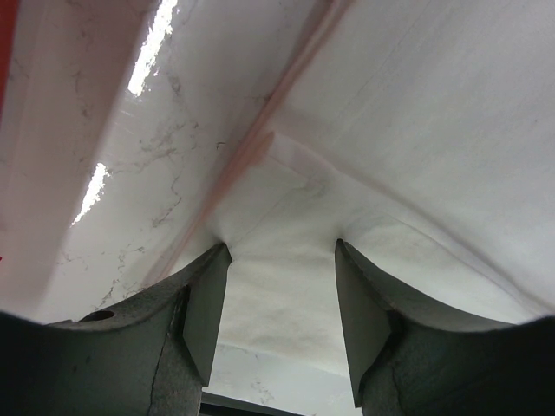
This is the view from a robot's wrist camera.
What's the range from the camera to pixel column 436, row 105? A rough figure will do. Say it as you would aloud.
One hundred fifteen millimetres.
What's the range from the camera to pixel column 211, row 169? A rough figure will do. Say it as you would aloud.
One hundred twenty-eight millimetres.
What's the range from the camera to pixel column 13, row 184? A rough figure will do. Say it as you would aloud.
One hundred twenty-nine millimetres.
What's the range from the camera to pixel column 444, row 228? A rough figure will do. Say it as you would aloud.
One hundred fifty millimetres.
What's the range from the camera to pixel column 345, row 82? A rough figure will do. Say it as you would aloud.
One hundred nine millimetres.
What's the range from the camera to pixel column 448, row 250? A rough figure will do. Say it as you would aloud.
One hundred fifty-nine millimetres.
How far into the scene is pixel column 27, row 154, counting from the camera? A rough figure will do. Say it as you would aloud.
One hundred twenty-one millimetres.
